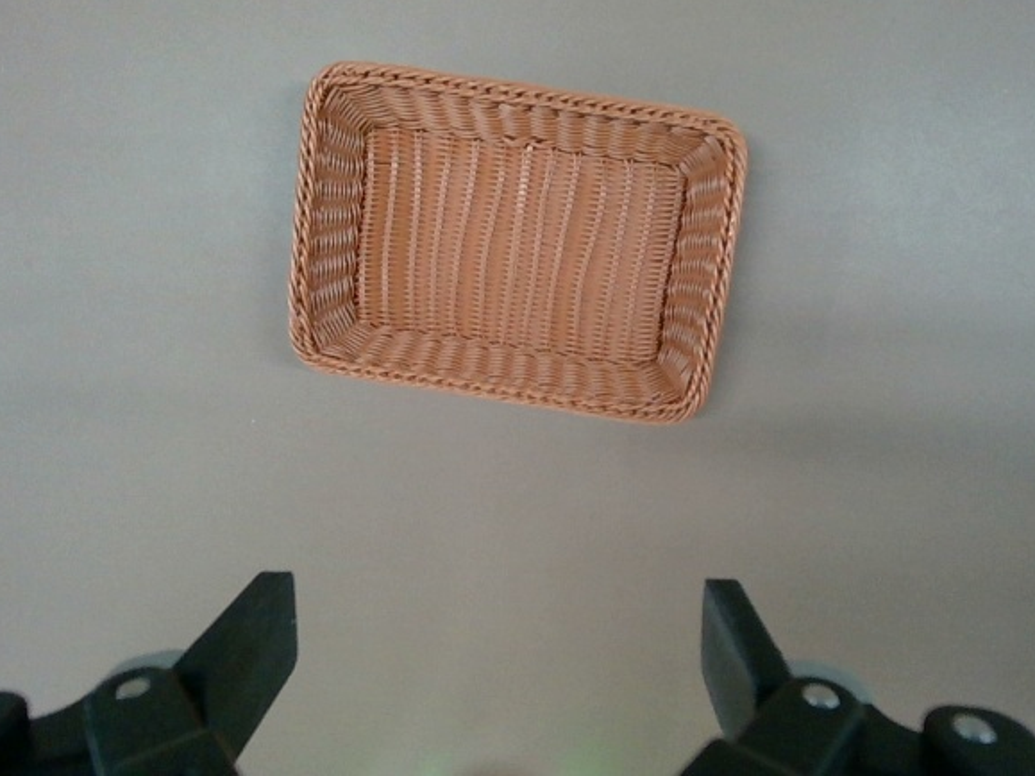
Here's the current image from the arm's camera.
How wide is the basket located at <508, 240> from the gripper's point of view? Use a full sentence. The width of the basket located at <508, 240> is 243 mm.
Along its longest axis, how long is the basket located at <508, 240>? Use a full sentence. Measured end to end, the basket located at <508, 240> is approximately 343 mm.
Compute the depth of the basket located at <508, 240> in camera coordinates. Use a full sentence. The range from the camera to the basket located at <508, 240> is 602 mm.
